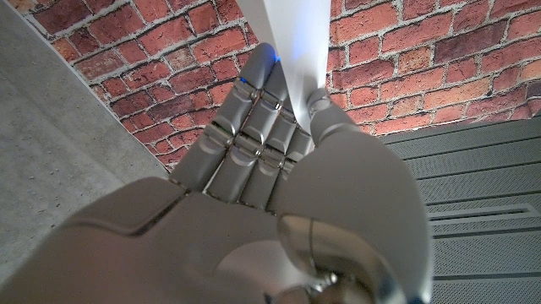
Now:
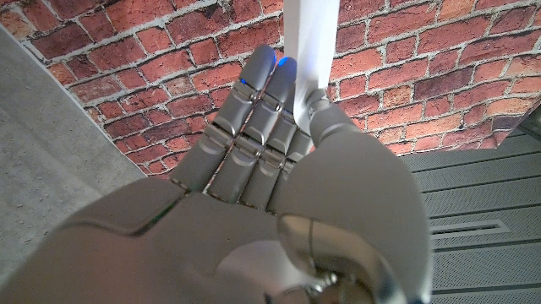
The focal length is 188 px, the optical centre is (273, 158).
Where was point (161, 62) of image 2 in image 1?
[160, 33]
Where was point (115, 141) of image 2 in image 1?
[122, 120]
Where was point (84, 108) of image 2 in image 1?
[90, 86]
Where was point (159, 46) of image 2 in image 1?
[157, 14]
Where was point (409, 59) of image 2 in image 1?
[430, 14]
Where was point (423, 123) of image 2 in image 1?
[445, 91]
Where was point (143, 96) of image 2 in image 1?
[145, 71]
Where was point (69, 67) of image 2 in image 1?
[72, 43]
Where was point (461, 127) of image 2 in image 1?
[489, 95]
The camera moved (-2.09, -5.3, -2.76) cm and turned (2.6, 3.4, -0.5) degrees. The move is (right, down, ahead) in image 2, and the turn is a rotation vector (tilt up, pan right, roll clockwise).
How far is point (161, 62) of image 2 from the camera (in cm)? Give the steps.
Same point in image 1: (160, 33)
Lens distortion: small, but non-square pixels can throw off triangulation
Depth by eye ≈ 61.1 cm
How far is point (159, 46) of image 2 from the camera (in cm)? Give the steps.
Same point in image 1: (157, 14)
Lens distortion: small, but non-square pixels can throw off triangulation
Depth by eye ≈ 57.9 cm
